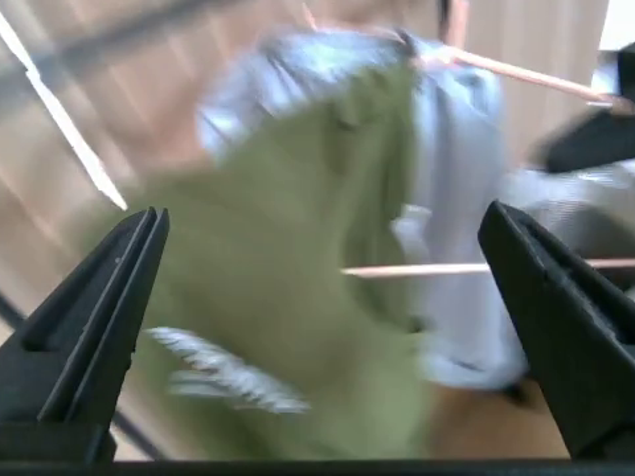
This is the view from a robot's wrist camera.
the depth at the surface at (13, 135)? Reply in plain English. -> Roughly 0.551 m from the viewpoint.
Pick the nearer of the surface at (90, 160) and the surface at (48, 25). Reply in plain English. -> I'd say the surface at (48, 25).
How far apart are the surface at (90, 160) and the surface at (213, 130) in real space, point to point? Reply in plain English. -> ~0.186 m
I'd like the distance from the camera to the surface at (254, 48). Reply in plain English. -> 0.702 m, roughly.
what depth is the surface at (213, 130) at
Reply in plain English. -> About 0.668 m from the camera.
